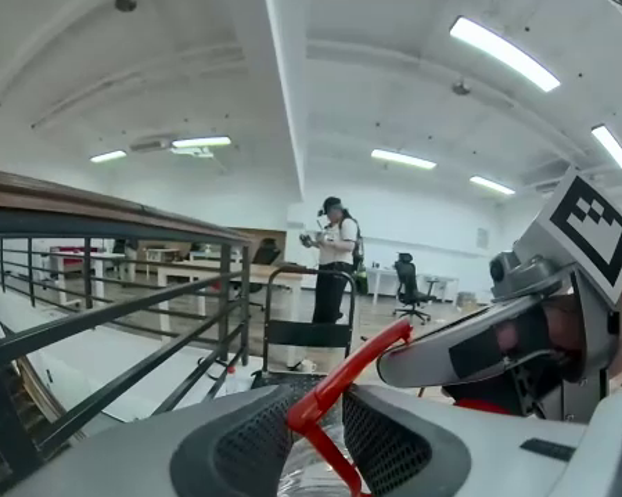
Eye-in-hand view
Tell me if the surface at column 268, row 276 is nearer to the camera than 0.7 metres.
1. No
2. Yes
1
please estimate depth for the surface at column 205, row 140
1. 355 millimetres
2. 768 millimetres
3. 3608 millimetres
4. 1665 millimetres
3
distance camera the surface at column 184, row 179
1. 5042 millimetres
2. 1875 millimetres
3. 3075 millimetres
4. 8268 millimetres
1
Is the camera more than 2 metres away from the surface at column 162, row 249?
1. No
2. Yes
2
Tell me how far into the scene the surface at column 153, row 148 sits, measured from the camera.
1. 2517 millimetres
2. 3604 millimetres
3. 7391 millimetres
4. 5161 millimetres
2
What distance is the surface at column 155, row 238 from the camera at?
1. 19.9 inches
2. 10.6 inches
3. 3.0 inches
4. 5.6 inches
1
